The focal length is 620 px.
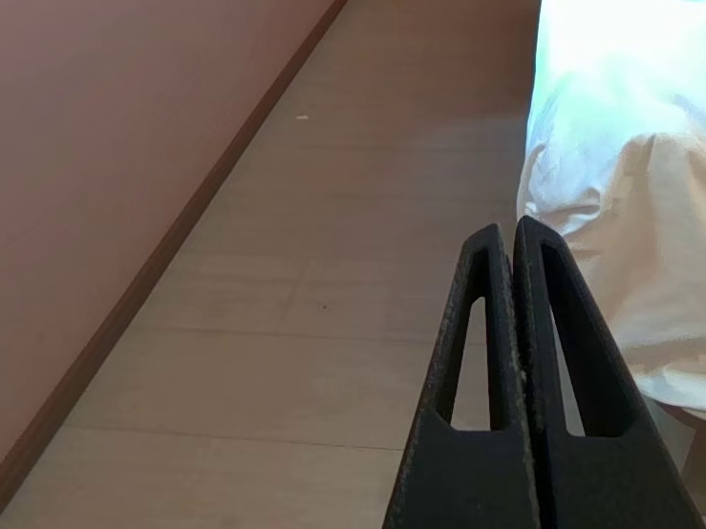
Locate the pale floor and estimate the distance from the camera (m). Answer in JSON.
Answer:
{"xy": [273, 320], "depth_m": 1.078}

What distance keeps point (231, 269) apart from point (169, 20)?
477mm

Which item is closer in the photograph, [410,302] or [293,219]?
[410,302]

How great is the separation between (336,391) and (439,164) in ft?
2.05

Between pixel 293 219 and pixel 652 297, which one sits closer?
pixel 652 297

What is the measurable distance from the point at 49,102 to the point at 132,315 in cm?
36.3

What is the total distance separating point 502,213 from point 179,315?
620 mm

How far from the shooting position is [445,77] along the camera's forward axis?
168.1 centimetres

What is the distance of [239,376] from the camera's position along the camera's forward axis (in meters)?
0.99

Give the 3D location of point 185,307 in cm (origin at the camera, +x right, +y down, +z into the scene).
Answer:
(-27.3, 7.4, 113.2)

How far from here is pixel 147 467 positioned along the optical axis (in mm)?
903

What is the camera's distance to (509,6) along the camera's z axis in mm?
2017

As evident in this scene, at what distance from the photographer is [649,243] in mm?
424

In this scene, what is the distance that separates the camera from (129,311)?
1125mm

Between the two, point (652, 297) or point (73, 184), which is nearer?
point (652, 297)

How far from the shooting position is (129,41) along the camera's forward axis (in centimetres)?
112.6

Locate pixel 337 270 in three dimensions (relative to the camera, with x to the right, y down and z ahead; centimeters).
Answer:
(-1.7, 1.1, 114.8)

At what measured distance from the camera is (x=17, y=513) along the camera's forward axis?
886 mm
